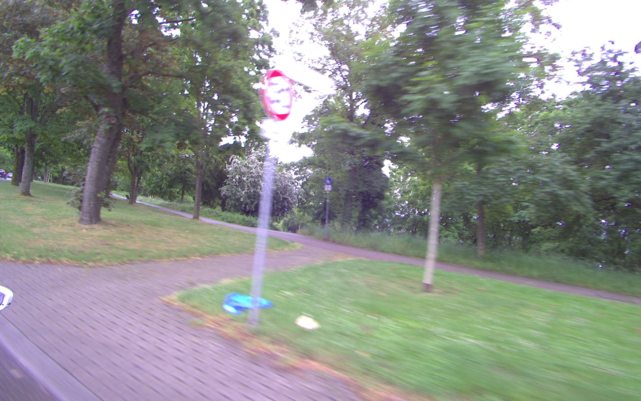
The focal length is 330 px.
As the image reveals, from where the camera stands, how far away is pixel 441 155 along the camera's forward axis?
21.8ft

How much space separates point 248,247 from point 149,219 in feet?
21.1

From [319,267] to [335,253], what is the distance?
5051 mm

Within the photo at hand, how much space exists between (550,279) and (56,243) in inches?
578

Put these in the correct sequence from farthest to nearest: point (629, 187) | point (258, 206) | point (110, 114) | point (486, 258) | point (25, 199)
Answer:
point (258, 206) → point (25, 199) → point (486, 258) → point (629, 187) → point (110, 114)

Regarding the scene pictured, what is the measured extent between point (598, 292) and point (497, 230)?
2302 cm

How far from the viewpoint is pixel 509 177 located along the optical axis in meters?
11.5

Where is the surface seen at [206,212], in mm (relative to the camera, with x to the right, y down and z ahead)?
(-9748, 244, 27849)

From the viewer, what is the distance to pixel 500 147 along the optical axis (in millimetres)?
6549

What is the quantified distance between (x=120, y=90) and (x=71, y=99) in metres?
2.91

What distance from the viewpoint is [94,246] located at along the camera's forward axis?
284 inches

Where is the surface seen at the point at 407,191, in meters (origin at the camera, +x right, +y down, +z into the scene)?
(9.04, -1.83, 34.81)

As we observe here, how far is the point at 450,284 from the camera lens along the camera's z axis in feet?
25.7

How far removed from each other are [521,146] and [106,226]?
10556 millimetres

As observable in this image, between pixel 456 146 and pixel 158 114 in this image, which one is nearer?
pixel 456 146

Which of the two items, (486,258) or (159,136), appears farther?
(486,258)

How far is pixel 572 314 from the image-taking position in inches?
238

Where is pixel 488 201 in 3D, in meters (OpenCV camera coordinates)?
(6.09, -0.29, 12.08)

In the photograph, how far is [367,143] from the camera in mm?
6958

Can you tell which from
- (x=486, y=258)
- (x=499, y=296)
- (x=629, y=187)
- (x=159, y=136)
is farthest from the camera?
(x=486, y=258)

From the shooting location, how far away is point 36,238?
7001 mm

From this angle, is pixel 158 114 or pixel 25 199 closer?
pixel 158 114

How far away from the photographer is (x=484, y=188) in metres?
12.6
